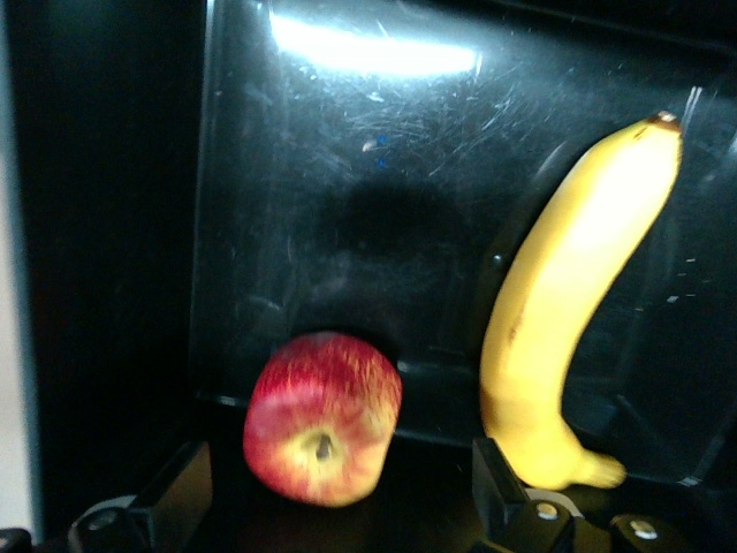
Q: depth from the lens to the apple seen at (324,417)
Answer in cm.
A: 17.9 centimetres
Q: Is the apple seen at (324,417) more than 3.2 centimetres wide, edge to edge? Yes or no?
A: yes
